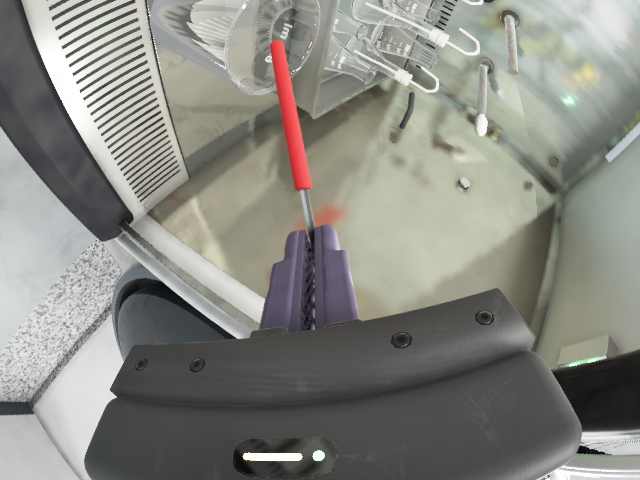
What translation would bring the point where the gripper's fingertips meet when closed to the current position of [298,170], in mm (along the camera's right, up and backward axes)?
(-9, 40, 3)

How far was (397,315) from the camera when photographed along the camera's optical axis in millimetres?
63

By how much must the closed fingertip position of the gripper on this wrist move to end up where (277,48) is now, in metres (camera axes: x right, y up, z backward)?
(-0.025, 0.130, 0.000)

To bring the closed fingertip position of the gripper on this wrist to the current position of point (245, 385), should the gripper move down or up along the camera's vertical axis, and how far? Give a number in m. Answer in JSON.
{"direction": "down", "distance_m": 0.030}

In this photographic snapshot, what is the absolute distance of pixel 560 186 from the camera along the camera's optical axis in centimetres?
52.6

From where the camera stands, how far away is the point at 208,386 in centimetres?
5.5

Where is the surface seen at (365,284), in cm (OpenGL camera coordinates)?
(5.7, -5.6, -34.3)

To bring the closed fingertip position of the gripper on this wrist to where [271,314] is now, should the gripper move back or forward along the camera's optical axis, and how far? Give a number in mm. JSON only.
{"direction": "back", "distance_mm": 60}

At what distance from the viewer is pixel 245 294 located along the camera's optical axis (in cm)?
31.7

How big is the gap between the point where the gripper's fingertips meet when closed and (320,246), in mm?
25

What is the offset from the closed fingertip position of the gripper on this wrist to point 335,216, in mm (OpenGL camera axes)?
(25, 34, -227)

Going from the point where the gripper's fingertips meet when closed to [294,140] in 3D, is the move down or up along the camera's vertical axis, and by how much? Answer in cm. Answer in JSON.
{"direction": "up", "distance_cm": 5.9}

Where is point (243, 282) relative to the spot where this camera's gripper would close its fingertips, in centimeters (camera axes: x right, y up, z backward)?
(-8.8, -4.9, -16.6)

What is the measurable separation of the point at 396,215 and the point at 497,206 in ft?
0.774

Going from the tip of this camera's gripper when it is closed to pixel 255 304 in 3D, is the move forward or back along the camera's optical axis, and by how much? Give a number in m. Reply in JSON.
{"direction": "forward", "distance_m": 0.161}

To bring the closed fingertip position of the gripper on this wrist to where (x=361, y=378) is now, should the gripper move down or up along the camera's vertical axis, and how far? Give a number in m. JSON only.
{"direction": "down", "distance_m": 0.026}

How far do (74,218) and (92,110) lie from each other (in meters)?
1.117

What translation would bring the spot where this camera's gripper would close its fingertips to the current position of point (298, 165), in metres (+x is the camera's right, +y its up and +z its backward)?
(-0.009, 0.043, 0.003)

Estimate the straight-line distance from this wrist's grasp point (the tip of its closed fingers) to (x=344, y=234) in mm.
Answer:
220

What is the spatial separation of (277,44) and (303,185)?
0.104 m
